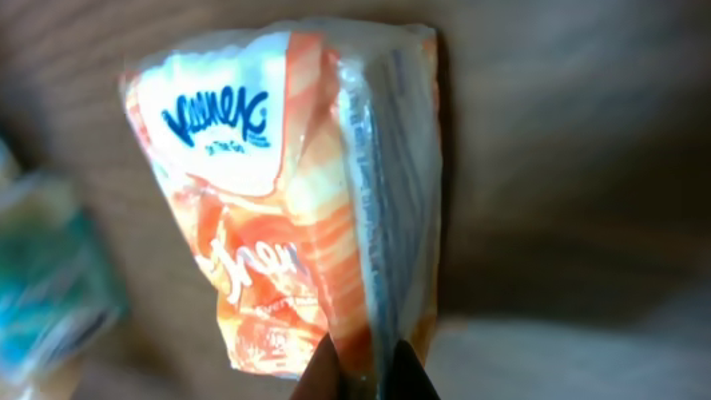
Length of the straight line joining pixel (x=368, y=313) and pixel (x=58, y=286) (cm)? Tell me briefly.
A straight line from pixel (x=368, y=313) to pixel (x=58, y=286) would be 15.7 centimetres long.
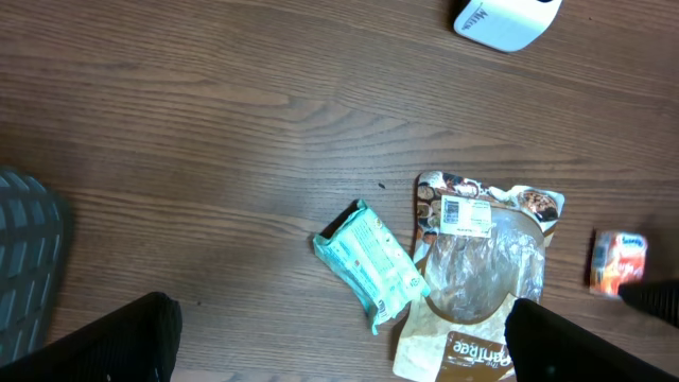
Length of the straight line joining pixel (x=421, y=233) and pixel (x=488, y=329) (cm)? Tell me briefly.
A straight line from pixel (x=421, y=233) to pixel (x=488, y=329) would be 11.3 centimetres long.
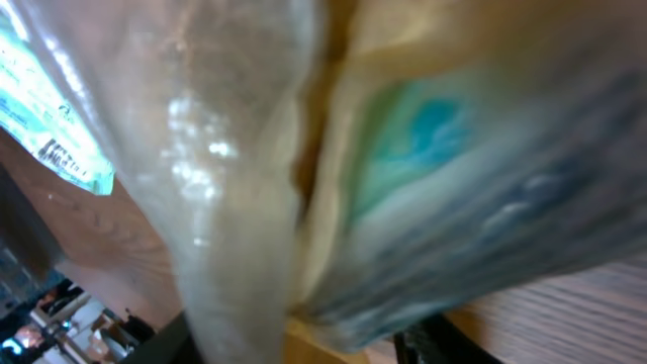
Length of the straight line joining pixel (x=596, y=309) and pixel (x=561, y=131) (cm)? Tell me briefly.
A straight line from pixel (x=596, y=309) to pixel (x=561, y=131) would be 5.3 centimetres long.
